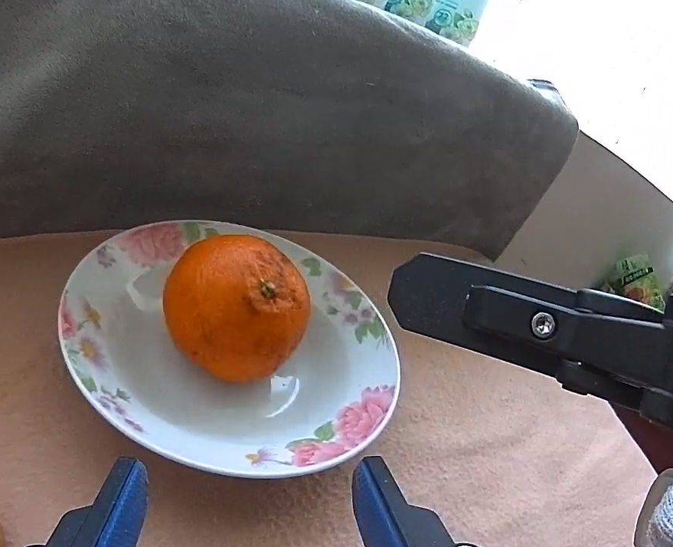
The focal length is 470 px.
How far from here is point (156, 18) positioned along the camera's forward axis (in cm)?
19.9

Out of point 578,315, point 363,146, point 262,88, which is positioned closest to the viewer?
point 578,315

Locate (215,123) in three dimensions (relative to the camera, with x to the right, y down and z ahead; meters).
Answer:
(-0.067, -0.089, 0.260)

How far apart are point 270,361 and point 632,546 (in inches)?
11.55

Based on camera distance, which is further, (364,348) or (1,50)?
(364,348)

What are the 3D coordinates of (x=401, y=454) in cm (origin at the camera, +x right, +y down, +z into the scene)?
(3.8, 9.7, 24.2)

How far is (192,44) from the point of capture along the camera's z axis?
8.61 inches

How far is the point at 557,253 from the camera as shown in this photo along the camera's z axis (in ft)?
2.000

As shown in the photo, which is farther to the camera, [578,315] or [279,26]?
[279,26]

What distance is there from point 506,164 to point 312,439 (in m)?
0.319

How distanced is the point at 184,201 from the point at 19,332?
132mm

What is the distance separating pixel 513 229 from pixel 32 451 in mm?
472

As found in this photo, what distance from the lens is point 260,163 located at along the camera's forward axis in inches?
11.73

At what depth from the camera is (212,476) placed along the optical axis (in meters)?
0.190

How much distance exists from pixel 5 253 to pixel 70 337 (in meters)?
0.099

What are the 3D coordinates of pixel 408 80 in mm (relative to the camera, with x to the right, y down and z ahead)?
(54, -135, 308)

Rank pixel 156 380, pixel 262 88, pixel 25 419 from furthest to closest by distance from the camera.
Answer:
pixel 262 88
pixel 156 380
pixel 25 419

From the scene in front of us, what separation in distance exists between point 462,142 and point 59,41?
0.984 ft

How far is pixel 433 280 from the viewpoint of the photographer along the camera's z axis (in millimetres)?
107

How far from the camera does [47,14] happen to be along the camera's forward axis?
0.576 ft

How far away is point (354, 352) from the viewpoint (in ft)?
0.870

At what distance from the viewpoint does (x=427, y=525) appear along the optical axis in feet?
0.269

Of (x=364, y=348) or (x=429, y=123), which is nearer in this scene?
(x=364, y=348)
